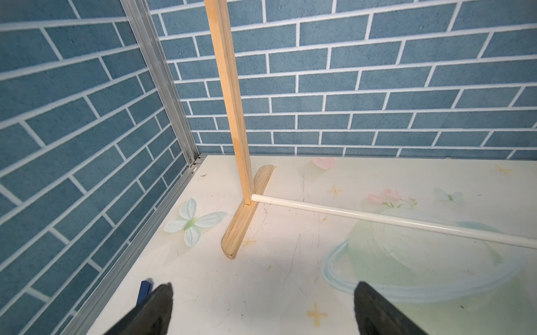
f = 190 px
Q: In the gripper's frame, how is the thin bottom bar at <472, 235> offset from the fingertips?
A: 0.315 m right, 0.107 m down and 0.152 m forward
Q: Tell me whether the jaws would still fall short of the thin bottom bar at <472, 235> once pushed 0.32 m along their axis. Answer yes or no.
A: no
